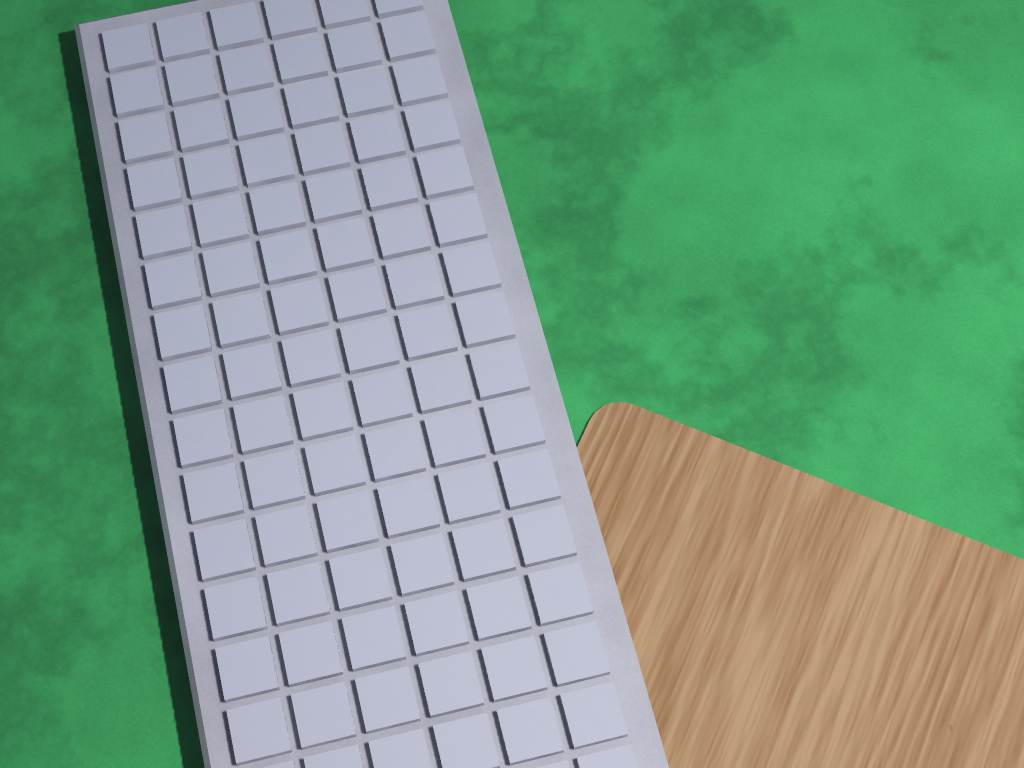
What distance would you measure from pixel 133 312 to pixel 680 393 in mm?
179

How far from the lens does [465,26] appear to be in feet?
2.081

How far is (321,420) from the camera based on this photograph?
1.797ft

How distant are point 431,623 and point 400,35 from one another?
21.3 centimetres

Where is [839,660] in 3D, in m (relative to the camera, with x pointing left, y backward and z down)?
(-0.099, -0.532, 0.084)

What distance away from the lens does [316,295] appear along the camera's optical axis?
56.6cm

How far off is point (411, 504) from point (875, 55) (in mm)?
242

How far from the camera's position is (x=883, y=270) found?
0.592 metres

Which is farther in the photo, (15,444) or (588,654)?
(15,444)

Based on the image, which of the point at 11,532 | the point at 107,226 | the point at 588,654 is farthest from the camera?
the point at 107,226

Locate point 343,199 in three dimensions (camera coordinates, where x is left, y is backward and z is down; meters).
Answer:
(0.056, -0.582, -0.061)

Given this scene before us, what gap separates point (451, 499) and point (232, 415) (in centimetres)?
7.5

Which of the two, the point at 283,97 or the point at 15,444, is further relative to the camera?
the point at 283,97

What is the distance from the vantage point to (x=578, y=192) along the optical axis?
605 millimetres

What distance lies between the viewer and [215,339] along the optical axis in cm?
56.3

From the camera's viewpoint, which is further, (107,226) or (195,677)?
(107,226)

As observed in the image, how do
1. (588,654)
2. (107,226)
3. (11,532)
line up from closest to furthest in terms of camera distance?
(588,654)
(11,532)
(107,226)

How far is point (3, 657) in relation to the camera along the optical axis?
1.755 ft

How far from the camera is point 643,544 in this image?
0.548m

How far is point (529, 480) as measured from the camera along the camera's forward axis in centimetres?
53.9

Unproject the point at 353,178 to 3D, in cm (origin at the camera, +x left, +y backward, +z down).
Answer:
(5.3, -58.5, -6.8)

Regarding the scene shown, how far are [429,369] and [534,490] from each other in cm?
5.3

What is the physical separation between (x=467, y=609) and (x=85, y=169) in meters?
0.213
